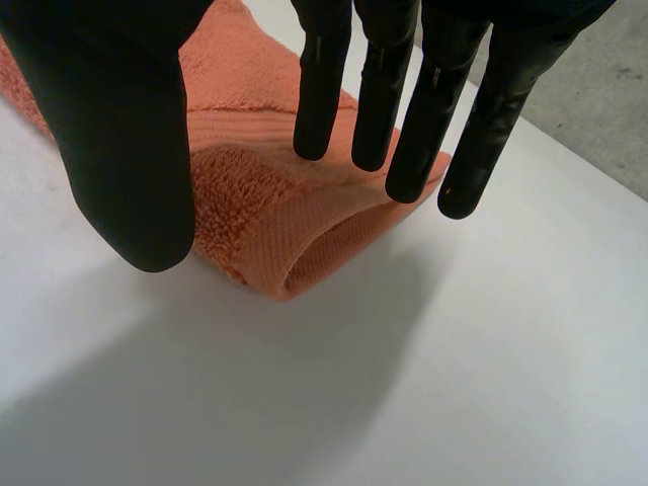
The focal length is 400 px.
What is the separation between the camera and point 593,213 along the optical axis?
1.447 ft

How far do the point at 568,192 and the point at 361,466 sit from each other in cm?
40.6

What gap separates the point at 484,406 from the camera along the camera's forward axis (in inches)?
8.98

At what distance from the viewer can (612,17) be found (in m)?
0.484

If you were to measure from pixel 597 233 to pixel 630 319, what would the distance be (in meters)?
0.111

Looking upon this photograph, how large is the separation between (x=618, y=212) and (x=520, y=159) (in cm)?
13.6

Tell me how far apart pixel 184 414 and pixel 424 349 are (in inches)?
5.41

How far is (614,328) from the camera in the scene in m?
0.321

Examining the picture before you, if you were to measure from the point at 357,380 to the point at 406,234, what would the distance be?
0.121 metres

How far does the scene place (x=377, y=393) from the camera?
208 mm

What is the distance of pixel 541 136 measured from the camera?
52.4 cm

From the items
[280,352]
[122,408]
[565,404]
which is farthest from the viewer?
[565,404]

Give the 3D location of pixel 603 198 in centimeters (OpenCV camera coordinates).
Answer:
(34.1, -4.9, 47.5)

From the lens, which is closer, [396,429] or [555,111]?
[396,429]

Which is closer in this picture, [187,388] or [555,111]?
[187,388]

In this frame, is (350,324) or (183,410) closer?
(183,410)

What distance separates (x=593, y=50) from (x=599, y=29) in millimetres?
23

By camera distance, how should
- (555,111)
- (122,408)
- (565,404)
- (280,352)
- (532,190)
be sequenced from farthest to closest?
(555,111) → (532,190) → (565,404) → (280,352) → (122,408)

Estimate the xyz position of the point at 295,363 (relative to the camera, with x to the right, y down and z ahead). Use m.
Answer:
(-0.013, 0.062, 0.200)

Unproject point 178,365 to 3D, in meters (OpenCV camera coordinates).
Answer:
(-0.064, 0.057, 0.179)

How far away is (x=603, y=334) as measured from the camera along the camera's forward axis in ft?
1.019

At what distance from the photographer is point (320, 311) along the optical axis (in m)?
0.225

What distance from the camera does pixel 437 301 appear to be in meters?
0.263
